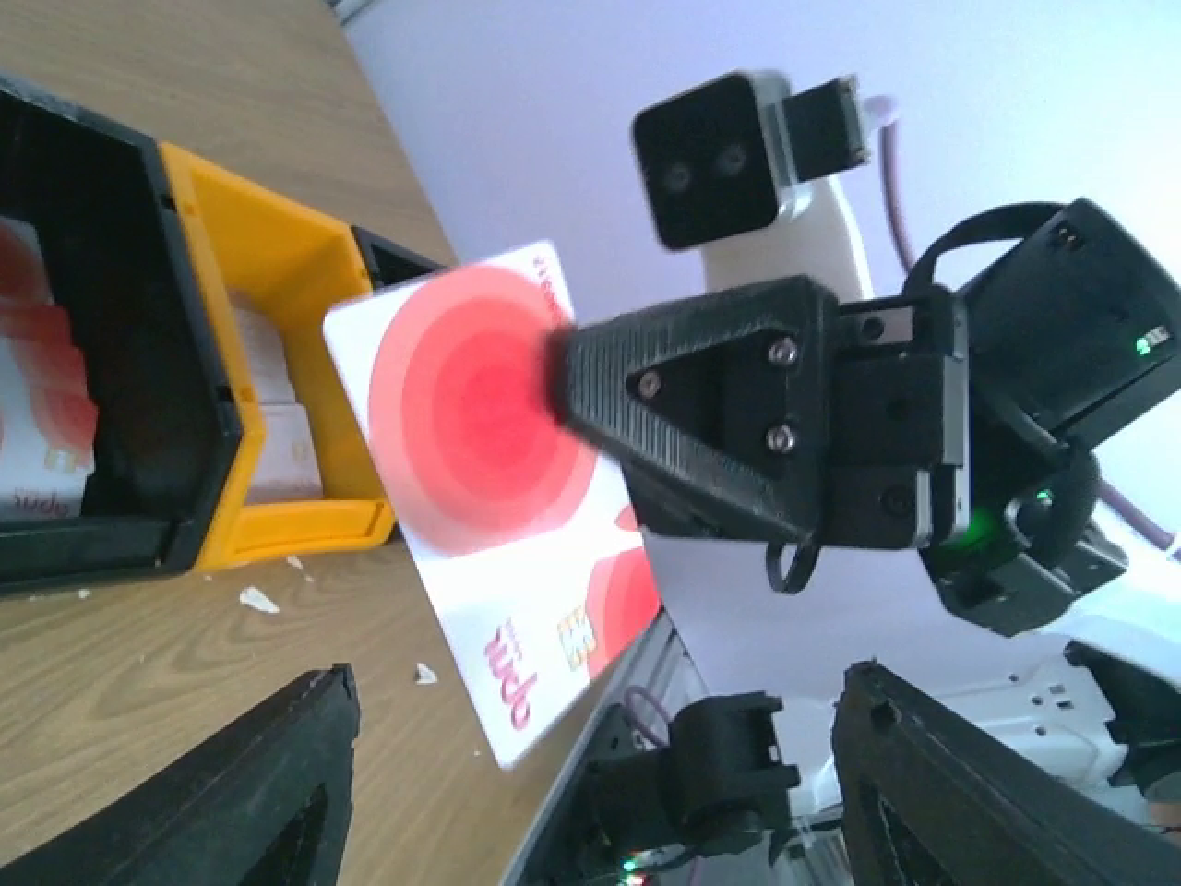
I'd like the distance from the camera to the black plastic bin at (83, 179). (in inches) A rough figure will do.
12 in.
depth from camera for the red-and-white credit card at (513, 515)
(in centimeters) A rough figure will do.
13 cm.
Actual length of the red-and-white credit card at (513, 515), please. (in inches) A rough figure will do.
3 in.
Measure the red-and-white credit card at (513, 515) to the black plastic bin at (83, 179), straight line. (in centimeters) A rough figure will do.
29 cm.
